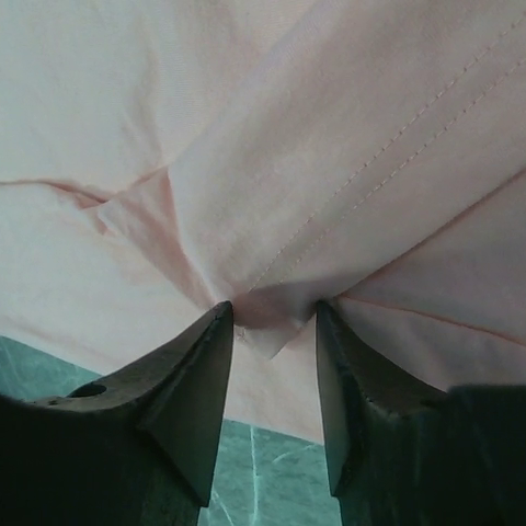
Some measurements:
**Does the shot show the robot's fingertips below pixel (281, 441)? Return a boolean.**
False.

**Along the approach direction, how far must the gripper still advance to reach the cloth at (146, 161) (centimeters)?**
Something like 6.0 cm.

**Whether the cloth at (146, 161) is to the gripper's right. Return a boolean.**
False

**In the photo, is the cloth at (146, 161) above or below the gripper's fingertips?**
The cloth at (146, 161) appears above the gripper's fingertips in the photo.

